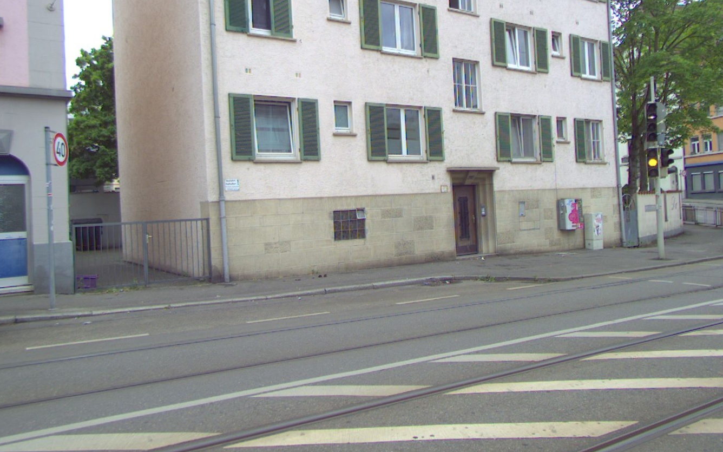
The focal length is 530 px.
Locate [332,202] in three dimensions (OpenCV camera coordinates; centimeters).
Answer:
(-77, -58, 1377)

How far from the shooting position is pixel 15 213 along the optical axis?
9730 mm

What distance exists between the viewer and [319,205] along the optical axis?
13548 millimetres

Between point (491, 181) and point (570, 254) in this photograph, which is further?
point (491, 181)

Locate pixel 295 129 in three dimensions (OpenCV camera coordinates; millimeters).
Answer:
(-1668, -2333, 13145)

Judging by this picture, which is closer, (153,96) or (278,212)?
(278,212)

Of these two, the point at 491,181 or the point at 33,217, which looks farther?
the point at 491,181

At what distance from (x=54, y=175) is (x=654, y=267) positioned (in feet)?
44.4

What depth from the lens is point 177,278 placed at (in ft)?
37.9

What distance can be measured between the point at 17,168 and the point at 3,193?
53cm

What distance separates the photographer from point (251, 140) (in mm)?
12431

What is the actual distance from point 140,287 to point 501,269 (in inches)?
323

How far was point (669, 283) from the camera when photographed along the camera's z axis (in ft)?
35.9

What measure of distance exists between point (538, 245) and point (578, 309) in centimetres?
1078

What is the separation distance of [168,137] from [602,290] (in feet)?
35.4

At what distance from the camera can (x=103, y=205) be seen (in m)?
24.9

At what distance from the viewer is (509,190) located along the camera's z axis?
1778 centimetres

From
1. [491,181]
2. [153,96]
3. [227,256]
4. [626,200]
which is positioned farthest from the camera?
[626,200]

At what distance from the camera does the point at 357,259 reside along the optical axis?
46.9ft

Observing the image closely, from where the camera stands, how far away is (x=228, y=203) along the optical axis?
12091mm

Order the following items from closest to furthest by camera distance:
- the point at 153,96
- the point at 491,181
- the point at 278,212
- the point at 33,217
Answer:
the point at 33,217
the point at 278,212
the point at 153,96
the point at 491,181

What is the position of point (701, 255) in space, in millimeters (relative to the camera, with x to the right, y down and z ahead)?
(9665, 772, 16345)

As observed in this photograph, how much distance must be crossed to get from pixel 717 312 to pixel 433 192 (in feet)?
28.2
